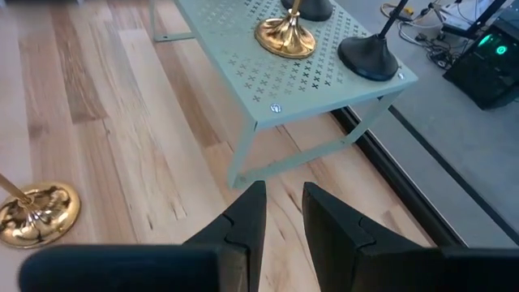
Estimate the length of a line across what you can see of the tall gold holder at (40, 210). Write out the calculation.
Actual span ≈ 6.4 cm
Edge pixels: (31, 247), (41, 182)
Span in the image = √((41 - 31)² + (247 - 182)²) = 66 px
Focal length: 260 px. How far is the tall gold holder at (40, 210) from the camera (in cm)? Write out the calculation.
Distance from the camera = focal length × actual span / span in the image = 260 × 6.4 / 66 = 25.2 cm
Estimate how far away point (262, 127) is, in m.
0.211
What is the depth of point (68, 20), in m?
0.420
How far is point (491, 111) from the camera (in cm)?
215.1
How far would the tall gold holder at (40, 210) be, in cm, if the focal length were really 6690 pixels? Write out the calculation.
Distance from the camera = focal length × actual span / span in the image = 6690 × 6.4 / 66 = 648.7 cm
